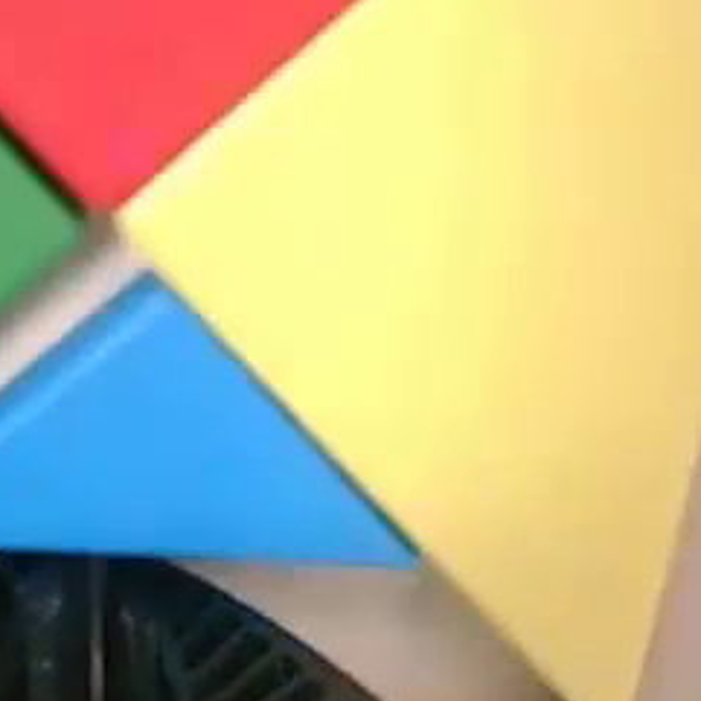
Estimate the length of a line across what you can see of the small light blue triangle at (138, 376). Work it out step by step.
Real span ≈ 2.4 cm
Edges: (131, 552), (143, 270)
Span in pixels = √((143 − 131)² + (552 − 270)²) = 282 px
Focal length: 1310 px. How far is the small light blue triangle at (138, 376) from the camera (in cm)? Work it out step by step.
Depth = focal length × real span / span in pixels = 1310 × 2.4 / 282 = 11.1 cm
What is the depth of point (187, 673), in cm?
10.7
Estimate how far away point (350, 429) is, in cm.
10.8
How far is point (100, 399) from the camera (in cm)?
10.7
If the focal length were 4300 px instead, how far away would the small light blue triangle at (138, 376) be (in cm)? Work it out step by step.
Depth = focal length × real span / span in pixels = 4300 × 2.4 / 282 = 36.6 cm
